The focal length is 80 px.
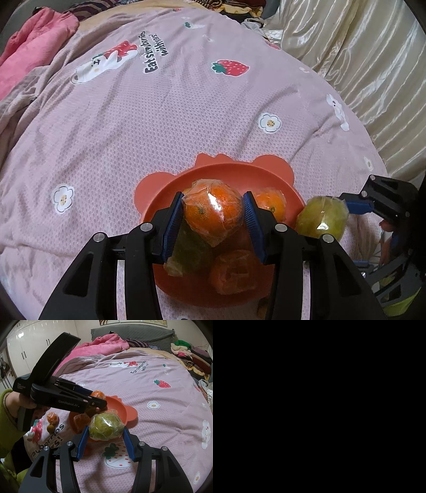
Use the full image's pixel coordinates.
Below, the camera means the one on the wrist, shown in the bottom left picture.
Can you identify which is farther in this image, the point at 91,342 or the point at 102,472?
the point at 91,342

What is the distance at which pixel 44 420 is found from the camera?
22.3cm

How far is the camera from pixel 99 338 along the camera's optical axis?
1.030 metres

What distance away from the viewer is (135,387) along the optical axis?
0.834 ft

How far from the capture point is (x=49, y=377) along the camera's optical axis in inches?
3.62

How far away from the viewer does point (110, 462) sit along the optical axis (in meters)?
0.128

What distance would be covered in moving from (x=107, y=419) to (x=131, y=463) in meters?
0.097

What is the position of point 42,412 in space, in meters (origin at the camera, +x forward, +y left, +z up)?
(0.118, 0.119, -0.009)

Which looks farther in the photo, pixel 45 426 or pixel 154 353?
pixel 154 353

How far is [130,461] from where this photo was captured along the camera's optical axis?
0.121 metres

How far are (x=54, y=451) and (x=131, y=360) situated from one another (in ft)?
1.934

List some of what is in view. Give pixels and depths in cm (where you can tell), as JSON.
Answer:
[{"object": "grey headboard", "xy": [133, 333]}, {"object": "rumpled pink quilt", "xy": [105, 345], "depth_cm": 61.9}]

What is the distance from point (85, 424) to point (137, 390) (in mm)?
184

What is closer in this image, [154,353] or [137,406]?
[137,406]

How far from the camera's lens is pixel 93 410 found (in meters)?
0.180

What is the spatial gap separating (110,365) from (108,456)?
43.6 centimetres

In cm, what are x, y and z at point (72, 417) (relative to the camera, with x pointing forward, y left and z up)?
(19.7, 8.5, -2.5)

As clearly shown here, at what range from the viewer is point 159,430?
5.73 inches
